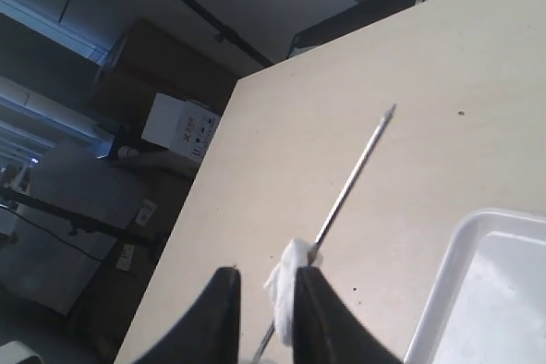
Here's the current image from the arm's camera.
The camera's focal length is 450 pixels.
jaw tip to the white tray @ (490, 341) distance: 28.4 centimetres
